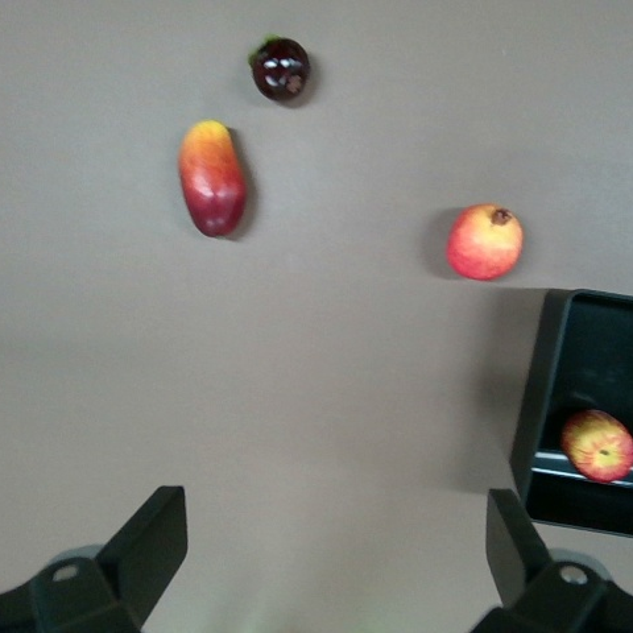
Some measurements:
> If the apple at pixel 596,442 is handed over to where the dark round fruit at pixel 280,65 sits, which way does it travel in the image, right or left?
Left.
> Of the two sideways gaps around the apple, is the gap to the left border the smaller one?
No.
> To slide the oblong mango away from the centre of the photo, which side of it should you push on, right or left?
Right.
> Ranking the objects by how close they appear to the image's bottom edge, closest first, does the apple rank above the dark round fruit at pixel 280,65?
Yes.
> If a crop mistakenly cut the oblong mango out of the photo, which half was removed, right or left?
Left.
